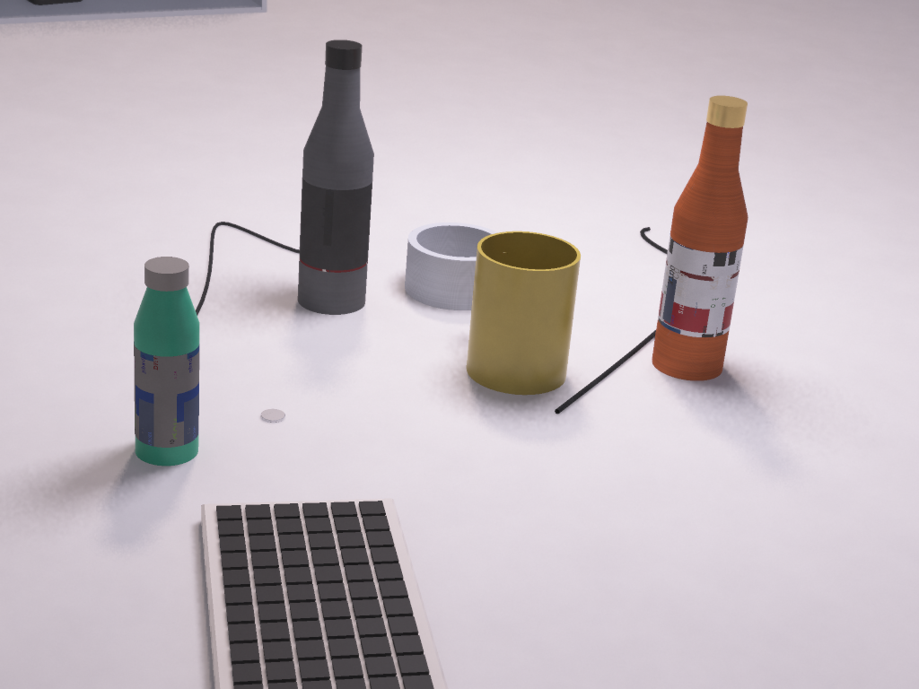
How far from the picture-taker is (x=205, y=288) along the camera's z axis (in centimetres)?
139.6

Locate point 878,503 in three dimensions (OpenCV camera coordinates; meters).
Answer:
(0.305, 0.116, 1.154)

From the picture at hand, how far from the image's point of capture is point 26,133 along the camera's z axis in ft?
5.71

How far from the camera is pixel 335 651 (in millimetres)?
916

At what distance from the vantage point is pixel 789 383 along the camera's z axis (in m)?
1.32

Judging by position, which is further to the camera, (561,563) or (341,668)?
(561,563)

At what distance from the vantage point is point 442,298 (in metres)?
1.40

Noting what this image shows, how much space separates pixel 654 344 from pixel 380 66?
88.6cm

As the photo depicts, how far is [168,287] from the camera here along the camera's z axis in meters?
1.07

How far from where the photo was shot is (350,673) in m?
0.90

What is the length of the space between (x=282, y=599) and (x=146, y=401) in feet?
0.71

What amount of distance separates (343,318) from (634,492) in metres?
0.35

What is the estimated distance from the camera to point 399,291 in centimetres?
143.3

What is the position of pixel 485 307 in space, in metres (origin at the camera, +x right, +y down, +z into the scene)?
(0.020, -0.029, 1.250)

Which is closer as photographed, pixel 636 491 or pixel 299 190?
pixel 636 491

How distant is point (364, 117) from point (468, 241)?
477mm

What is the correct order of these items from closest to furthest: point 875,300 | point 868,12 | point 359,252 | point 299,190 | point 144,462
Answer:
point 144,462
point 359,252
point 875,300
point 299,190
point 868,12

